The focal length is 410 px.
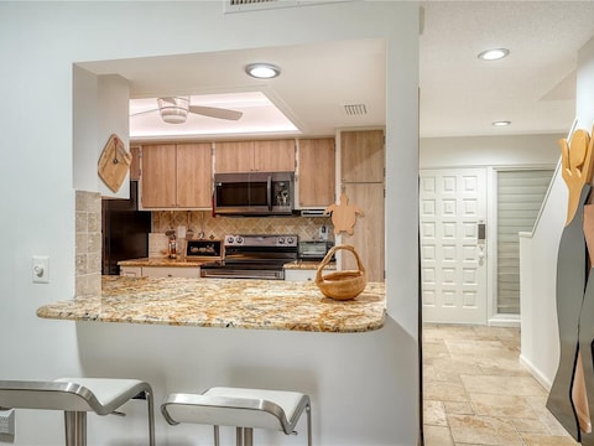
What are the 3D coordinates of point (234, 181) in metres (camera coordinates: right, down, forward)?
(-0.63, -0.42, 4.23)

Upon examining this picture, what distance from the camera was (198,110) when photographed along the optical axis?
307 cm

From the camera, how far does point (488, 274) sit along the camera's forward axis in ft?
16.3

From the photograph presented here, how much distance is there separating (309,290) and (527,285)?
2.46 metres

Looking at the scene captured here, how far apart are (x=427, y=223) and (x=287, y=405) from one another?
13.4 feet

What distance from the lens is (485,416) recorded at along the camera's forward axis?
270cm

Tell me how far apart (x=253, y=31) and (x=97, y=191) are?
1.07m

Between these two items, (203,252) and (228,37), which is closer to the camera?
(228,37)

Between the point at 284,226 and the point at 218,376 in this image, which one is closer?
the point at 218,376

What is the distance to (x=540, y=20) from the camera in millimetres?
2132

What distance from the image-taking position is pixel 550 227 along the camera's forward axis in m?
2.94

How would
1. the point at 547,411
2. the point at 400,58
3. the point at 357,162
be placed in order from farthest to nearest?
1. the point at 357,162
2. the point at 547,411
3. the point at 400,58

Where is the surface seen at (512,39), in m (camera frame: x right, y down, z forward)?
(1.26, -1.07, 2.35)

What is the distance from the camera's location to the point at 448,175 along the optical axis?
504 centimetres

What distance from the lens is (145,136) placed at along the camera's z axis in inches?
173

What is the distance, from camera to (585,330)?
7.40 feet

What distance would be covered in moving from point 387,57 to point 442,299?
4.14 metres

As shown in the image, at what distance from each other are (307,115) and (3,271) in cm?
223

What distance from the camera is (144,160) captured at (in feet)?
15.0

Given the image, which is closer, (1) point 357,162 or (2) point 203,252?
(1) point 357,162

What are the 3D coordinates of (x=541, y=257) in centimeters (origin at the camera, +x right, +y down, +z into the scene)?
(191, 27, 313)

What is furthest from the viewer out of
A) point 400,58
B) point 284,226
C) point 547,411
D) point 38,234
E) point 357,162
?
point 284,226

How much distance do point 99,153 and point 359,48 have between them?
134cm
